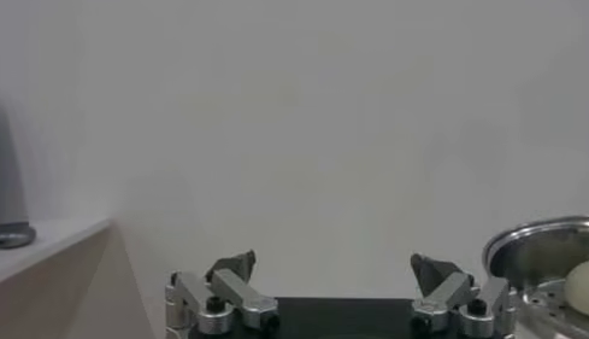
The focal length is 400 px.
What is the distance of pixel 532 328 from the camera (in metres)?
0.264

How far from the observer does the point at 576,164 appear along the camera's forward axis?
0.644 metres

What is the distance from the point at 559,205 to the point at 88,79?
2.873 feet

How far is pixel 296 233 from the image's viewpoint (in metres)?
0.729

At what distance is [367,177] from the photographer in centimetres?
69.8

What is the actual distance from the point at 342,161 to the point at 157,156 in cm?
34.3

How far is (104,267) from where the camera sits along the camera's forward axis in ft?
2.615

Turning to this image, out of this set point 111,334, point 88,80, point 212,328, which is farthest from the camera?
point 111,334

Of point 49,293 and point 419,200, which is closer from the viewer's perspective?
point 419,200

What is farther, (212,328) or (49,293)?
(49,293)

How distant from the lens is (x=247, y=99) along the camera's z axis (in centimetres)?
71.3

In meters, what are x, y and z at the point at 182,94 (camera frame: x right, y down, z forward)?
(-0.202, -0.136, 0.729)

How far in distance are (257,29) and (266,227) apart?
1.159 feet

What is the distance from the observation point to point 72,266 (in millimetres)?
807

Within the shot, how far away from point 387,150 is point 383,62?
5.97 inches

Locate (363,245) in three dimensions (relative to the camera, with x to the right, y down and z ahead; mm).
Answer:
(125, 137, 714)

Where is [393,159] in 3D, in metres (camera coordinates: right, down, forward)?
(0.174, -0.017, 0.688)

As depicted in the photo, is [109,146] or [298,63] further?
[109,146]

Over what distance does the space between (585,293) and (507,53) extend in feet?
1.385

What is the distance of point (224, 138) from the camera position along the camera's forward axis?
2.387 ft

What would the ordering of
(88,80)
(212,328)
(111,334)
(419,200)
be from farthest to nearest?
(111,334) > (88,80) > (419,200) > (212,328)

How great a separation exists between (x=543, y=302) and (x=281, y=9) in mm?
579

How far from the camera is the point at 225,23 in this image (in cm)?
70.1
